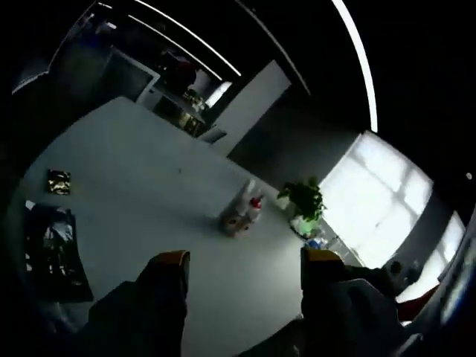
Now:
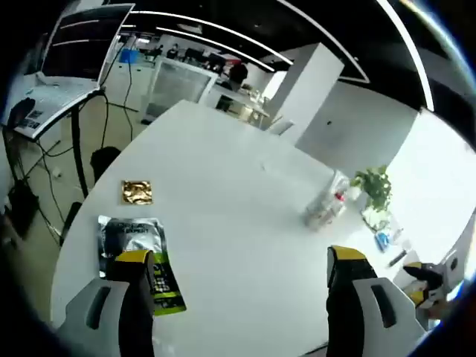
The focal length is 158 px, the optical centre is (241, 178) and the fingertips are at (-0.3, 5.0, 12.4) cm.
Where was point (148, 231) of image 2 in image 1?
[62, 220]
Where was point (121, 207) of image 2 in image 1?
[45, 194]
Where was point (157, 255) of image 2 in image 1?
[67, 243]
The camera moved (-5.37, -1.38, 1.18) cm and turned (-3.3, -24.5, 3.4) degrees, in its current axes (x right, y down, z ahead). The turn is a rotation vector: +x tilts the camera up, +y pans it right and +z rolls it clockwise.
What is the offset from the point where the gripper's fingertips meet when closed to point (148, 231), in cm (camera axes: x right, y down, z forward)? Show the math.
In image 1: (62, 220)
Lens distortion: too large to triangulate
Depth by eye ≈ 21.2 cm
Right of the camera ≈ -14.9 cm
Down from the camera ≈ 8.5 cm
From the fingertips = (right, down, depth) − fingertips = (-14.9, 8.5, 21.2) − (-0.3, 5.0, 12.4) = (-14.6, 3.5, 8.8) cm
Between the fingers? no
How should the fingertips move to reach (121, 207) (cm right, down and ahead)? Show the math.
In image 1: (45, 194)
Lens distortion: too large to triangulate
Depth by eye ≈ 21.4 cm
Right of the camera ≈ -20.8 cm
Down from the camera ≈ 5.0 cm
From the fingertips = (right, down, depth) − fingertips = (-20.8, 5.0, 21.4) − (-0.3, 5.0, 12.4) = (-20.5, 0.0, 9.0) cm
Between the fingers? no
